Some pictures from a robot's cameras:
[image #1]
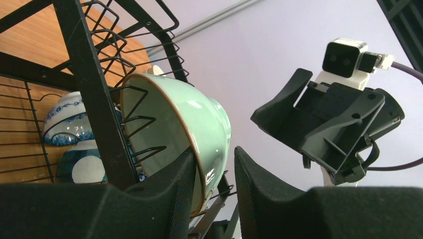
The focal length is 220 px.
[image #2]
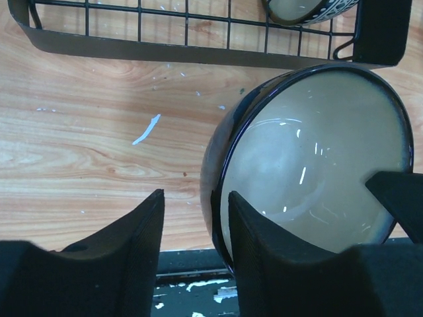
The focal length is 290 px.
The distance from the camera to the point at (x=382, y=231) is 17.8 cm.
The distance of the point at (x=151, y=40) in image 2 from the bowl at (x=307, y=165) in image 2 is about 15.5 cm.
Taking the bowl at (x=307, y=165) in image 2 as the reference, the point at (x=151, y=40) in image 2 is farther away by 4.3 cm.
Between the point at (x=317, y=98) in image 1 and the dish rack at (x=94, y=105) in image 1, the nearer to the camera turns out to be the dish rack at (x=94, y=105) in image 1.
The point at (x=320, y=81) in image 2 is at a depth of 14.6 cm.
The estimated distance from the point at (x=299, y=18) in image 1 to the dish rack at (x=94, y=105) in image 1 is 96.1 cm.
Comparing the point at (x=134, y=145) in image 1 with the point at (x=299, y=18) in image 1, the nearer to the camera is the point at (x=134, y=145) in image 1.
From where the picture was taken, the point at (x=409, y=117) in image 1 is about 77.5 cm away.
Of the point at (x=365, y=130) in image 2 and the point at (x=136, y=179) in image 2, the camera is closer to the point at (x=365, y=130) in image 2.
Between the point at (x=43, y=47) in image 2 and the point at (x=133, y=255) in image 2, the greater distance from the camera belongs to the point at (x=43, y=47) in image 2.
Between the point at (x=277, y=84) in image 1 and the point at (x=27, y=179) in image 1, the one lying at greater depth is the point at (x=277, y=84) in image 1.
